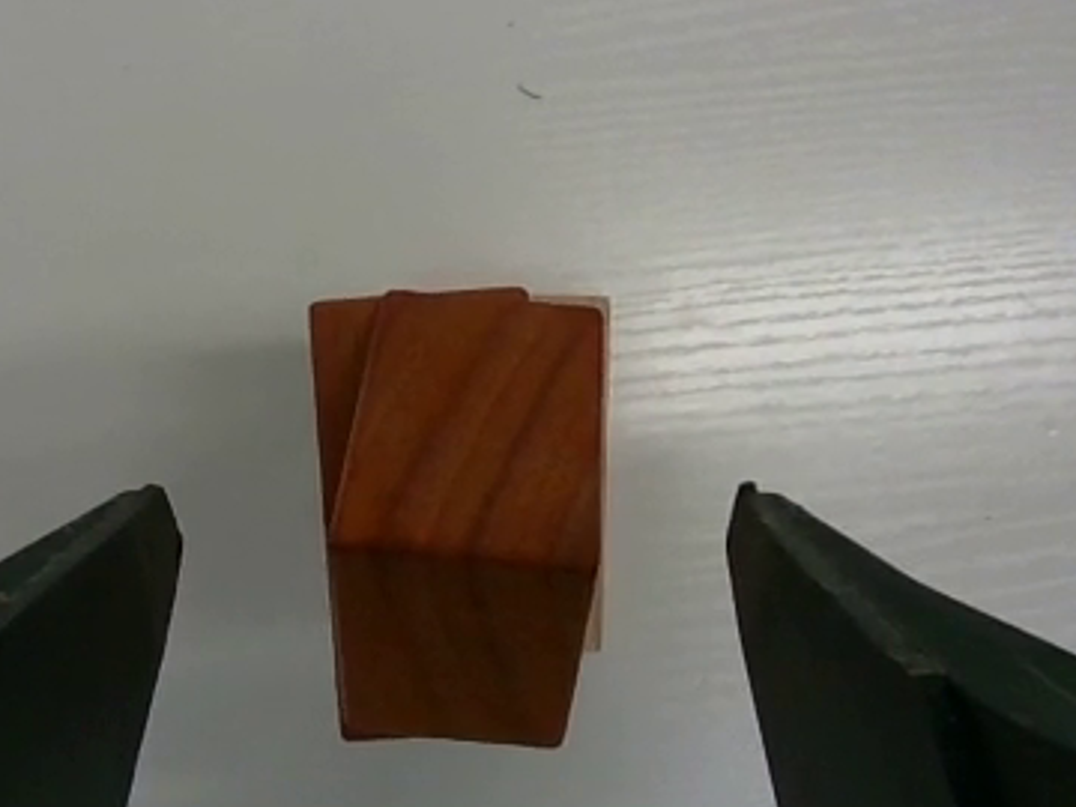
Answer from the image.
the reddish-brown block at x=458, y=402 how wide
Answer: 1.5 in.
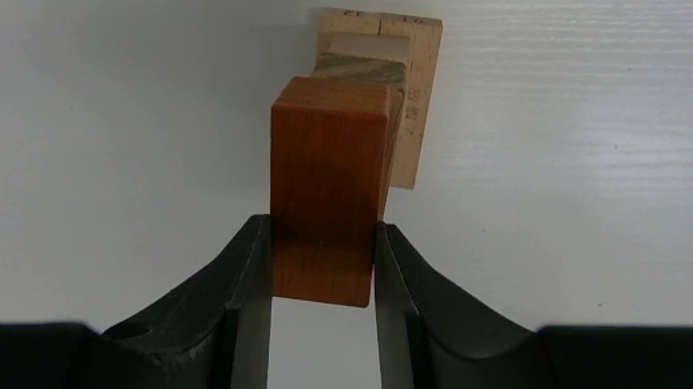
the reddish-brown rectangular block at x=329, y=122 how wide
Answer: 1.1 in.
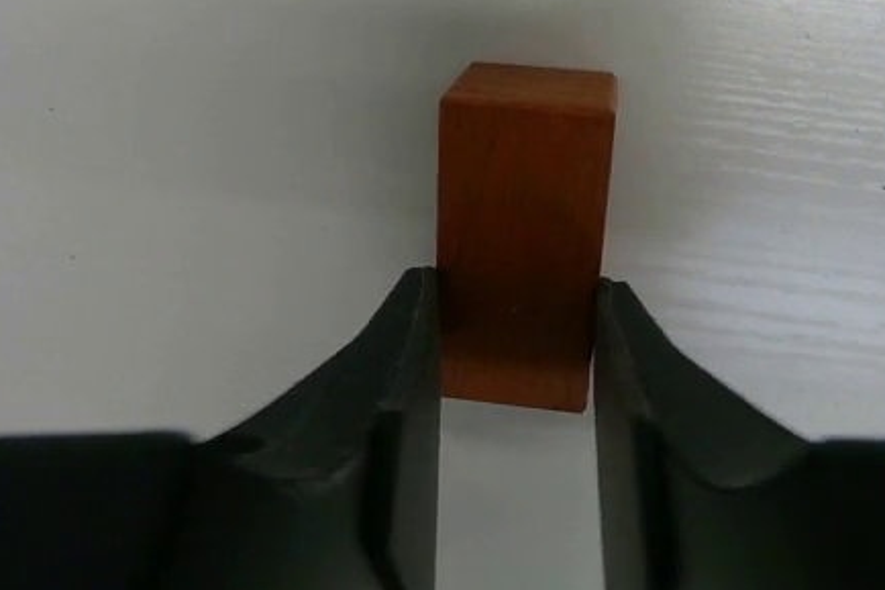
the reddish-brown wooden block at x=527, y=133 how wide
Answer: 1.1 in.
